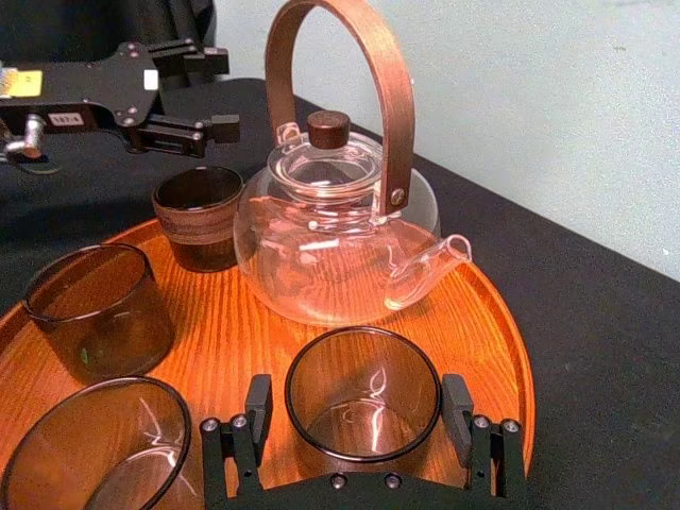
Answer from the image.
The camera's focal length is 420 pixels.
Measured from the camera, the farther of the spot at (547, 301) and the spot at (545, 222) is the spot at (545, 222).
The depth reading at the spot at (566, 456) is 21.0 cm.
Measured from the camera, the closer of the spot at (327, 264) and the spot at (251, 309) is the spot at (327, 264).
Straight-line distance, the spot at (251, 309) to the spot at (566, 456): 20.9 cm.
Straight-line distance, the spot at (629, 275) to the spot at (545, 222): 8.2 cm.
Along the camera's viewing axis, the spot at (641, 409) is 22.9 cm out.
